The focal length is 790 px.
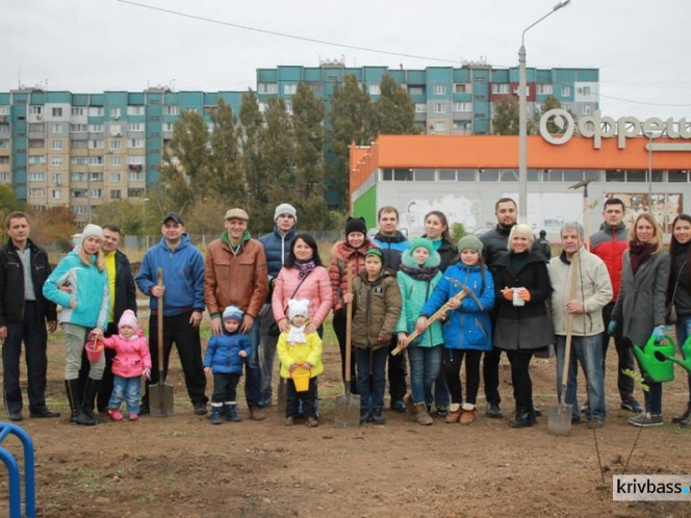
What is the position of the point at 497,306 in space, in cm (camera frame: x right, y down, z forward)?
(137, 42, 709)

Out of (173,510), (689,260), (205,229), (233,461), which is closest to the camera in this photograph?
(173,510)

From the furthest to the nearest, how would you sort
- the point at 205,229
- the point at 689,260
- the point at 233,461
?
the point at 205,229, the point at 689,260, the point at 233,461

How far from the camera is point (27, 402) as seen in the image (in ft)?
28.3

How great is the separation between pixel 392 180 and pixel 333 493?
43820mm

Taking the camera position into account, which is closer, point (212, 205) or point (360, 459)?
point (360, 459)

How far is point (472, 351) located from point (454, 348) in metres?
0.18

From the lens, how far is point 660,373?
6549mm

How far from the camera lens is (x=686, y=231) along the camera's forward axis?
6.78m

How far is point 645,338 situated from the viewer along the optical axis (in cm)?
683

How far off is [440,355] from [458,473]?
199 centimetres

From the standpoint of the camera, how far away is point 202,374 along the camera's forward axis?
7.69m

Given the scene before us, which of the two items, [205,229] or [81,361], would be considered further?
[205,229]

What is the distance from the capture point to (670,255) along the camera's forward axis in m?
6.90

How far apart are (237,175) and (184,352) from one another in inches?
2054

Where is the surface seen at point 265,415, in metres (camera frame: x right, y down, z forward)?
(-0.76, 1.50, 7.59)

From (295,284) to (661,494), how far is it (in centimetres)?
364

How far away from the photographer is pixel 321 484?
511 centimetres

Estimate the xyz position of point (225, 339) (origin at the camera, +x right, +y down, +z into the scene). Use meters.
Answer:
(-1.09, 0.73, 7.19)

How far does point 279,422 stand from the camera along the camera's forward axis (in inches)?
285

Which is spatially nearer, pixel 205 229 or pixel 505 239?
pixel 505 239

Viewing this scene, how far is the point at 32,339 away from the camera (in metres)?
7.43

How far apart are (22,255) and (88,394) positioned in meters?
1.46
